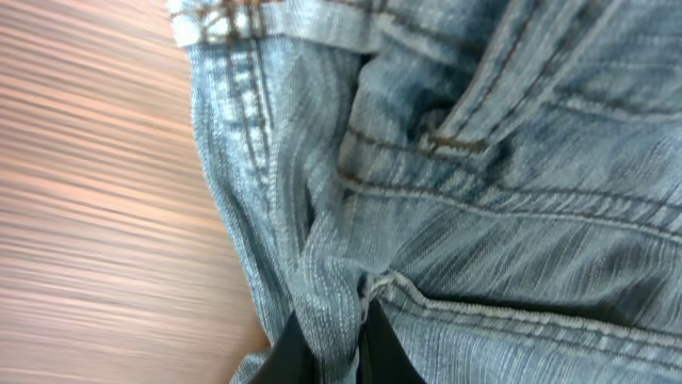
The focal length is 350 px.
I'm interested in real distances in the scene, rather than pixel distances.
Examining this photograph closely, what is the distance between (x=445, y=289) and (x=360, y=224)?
0.145 ft

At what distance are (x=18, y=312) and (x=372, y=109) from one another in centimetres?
13.3

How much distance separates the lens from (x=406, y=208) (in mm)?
110

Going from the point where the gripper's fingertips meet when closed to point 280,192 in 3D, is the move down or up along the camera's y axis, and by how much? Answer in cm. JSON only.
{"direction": "up", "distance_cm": 3.4}

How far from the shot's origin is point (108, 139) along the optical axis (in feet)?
0.325

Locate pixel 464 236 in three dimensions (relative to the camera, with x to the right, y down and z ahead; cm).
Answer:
(4.2, 1.5, 11.7)

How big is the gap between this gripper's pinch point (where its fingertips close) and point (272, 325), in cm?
3.0

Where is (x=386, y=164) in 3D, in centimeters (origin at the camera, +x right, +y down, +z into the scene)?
(1.3, -0.8, 10.4)

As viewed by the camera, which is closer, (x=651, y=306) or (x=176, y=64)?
(x=176, y=64)

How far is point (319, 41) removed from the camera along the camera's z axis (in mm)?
95

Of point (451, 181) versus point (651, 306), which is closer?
point (451, 181)

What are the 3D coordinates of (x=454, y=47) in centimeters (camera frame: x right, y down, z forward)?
(3.3, -4.2, 10.0)

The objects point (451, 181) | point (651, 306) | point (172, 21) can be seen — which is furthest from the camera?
point (651, 306)

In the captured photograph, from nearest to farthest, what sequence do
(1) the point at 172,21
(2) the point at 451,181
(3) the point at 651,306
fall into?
(1) the point at 172,21 → (2) the point at 451,181 → (3) the point at 651,306

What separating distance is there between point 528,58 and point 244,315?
12.2 centimetres

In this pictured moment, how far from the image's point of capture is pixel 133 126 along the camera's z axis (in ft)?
0.323

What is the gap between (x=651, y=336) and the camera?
137mm

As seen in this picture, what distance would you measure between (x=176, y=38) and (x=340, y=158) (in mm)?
55

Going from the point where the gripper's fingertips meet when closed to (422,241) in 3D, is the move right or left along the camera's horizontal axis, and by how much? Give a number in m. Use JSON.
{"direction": "right", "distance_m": 0.028}

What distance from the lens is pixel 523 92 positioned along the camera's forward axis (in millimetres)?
105

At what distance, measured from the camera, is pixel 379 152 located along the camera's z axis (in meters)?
0.103

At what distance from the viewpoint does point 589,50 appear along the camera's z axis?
105 mm

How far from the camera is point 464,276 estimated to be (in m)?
0.122

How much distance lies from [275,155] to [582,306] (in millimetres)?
128

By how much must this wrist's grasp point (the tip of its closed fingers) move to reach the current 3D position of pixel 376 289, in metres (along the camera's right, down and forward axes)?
(0.013, -0.002, 0.020)

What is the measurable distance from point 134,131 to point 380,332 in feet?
0.284

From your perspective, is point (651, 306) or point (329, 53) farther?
point (651, 306)
